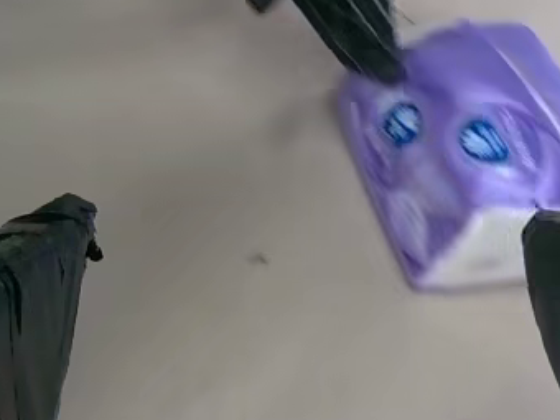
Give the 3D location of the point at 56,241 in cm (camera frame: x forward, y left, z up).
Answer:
(8.5, 3.0, -0.4)

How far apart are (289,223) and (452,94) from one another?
80 mm

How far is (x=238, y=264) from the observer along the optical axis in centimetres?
23.3

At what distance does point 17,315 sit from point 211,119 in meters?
0.211

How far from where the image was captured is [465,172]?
0.233 metres

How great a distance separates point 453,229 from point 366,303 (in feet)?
0.134

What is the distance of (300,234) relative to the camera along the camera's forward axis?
25.0cm

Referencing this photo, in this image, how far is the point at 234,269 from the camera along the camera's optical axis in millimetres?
232

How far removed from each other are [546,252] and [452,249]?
0.129 meters

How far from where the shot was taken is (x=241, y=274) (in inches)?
9.09

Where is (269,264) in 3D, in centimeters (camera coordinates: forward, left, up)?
(23.7, 0.4, -2.0)

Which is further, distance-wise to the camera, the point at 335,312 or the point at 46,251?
the point at 335,312

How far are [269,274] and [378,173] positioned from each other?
0.204 feet

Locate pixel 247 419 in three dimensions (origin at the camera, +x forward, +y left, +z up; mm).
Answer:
(198, 10, -63)

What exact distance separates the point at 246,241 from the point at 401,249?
0.057m

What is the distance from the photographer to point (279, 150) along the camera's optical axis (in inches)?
10.76

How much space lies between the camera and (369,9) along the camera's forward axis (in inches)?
9.63

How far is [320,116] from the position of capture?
0.292 metres

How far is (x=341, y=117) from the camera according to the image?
0.289 metres
